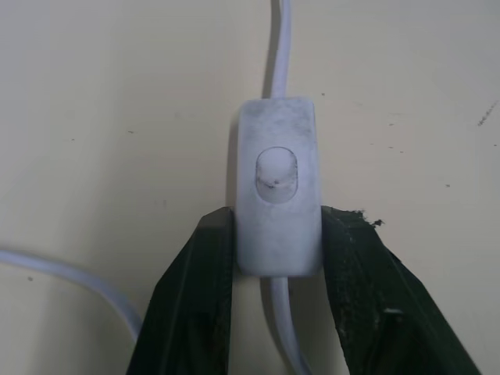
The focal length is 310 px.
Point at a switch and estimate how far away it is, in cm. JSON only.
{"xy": [277, 187], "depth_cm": 8.9}
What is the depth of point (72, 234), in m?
0.102
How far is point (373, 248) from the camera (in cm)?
7.0
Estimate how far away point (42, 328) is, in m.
0.093
